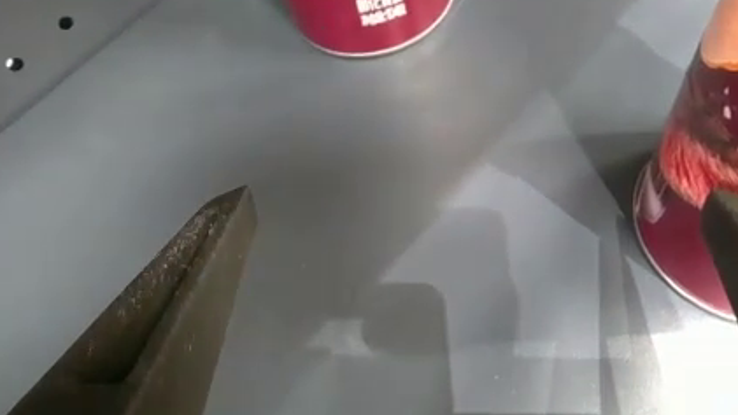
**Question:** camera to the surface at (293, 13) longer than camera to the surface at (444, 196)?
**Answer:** yes

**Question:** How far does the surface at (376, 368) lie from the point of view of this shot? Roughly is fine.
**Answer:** approximately 6 inches

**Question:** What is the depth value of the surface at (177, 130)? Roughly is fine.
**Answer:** approximately 9 inches

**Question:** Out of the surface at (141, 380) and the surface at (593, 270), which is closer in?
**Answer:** the surface at (141, 380)

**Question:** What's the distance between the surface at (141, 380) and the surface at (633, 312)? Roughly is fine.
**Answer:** approximately 5 inches

